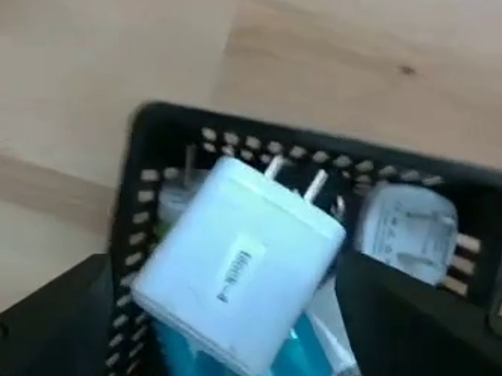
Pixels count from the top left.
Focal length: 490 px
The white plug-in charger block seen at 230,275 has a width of 4.1 centimeters.
